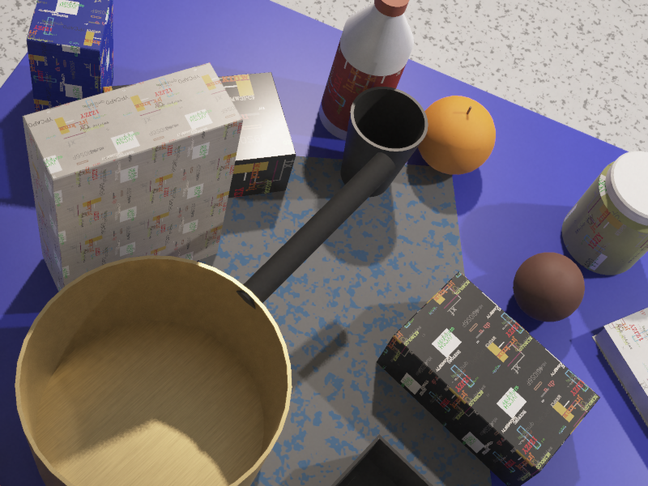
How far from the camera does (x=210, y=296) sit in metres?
0.77

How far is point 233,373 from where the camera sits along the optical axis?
31.98 inches

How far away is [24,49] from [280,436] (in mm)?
1200

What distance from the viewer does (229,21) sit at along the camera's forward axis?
3.336 feet

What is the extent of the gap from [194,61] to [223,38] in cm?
4.7

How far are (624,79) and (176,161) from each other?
5.049 ft

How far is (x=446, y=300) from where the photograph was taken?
2.697ft

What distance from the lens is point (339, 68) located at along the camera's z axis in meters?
0.90

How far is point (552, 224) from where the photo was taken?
96.6 cm

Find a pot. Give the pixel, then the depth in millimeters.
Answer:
(167, 365), 804 millimeters

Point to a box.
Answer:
[134, 172]

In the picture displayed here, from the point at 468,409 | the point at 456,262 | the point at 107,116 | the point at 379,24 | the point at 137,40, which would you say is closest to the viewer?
the point at 107,116

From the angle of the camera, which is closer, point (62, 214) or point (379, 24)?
point (62, 214)

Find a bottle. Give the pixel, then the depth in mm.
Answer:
(366, 59), 861 mm

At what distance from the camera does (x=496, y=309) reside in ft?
2.72

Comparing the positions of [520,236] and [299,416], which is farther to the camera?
[520,236]

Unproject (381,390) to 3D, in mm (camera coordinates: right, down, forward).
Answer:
(51, 133, 836)

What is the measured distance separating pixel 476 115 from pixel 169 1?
0.36m

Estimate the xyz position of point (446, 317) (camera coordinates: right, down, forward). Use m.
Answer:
(0.108, 0.065, 0.814)

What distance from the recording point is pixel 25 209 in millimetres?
858
